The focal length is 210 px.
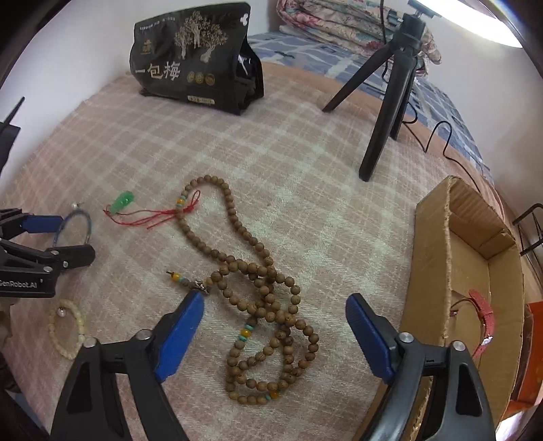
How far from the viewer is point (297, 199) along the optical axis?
17.9 centimetres

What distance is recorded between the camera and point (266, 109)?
0.786 feet

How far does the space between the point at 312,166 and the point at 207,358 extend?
0.191 m

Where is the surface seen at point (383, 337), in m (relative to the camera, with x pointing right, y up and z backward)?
(0.045, -0.041, -0.070)

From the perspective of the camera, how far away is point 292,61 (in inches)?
14.86

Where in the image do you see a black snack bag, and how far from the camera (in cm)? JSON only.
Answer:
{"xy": [197, 64], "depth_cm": 18.3}

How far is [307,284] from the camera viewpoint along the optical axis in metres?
0.146

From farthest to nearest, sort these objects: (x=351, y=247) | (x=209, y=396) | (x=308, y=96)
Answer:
(x=308, y=96) > (x=351, y=247) > (x=209, y=396)

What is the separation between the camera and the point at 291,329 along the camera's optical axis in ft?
0.435

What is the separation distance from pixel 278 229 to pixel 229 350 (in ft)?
0.318

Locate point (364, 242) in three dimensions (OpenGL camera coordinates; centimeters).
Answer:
(7.9, -0.6, -16.7)

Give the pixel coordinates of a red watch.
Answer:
(482, 315)

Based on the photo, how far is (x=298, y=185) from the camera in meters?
0.185

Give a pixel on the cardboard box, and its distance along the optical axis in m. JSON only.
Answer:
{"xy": [431, 271], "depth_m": 0.117}

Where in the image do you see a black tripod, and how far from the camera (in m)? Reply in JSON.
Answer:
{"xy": [390, 98], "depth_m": 0.151}

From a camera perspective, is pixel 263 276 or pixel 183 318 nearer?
pixel 183 318

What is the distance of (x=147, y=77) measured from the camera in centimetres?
21.6

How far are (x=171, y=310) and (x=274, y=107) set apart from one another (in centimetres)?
26.4

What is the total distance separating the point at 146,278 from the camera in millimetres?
134

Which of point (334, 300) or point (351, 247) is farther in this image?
point (351, 247)

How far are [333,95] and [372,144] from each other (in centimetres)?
16.6

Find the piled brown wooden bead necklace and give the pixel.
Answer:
(268, 305)
